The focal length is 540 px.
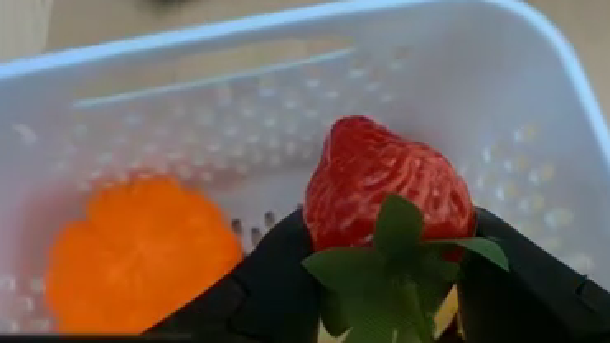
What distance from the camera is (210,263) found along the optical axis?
142 millimetres

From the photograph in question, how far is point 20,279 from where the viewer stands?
14.6cm

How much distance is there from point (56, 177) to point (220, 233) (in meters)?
0.04

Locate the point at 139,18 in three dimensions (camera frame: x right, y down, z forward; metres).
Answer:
(-0.061, -0.057, 0.199)

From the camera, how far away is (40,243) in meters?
0.15

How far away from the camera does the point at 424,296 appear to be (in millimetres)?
82

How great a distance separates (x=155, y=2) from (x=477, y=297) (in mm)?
165

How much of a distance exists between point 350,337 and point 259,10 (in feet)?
0.49

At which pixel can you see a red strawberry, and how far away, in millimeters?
(383, 182), 85 millimeters

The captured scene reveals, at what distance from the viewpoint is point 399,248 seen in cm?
8.1

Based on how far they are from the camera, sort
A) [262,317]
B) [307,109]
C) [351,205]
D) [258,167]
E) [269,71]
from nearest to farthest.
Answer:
[262,317] < [351,205] < [269,71] < [307,109] < [258,167]

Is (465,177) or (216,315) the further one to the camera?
(465,177)

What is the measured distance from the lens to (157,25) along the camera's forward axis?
19.9 cm

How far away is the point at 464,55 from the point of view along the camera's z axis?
0.13 meters

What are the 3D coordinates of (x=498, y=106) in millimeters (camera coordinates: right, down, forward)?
(50, -17, 133)

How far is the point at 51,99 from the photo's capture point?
11.2cm

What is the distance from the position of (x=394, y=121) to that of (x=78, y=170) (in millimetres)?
88

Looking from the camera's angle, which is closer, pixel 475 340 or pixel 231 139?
pixel 475 340
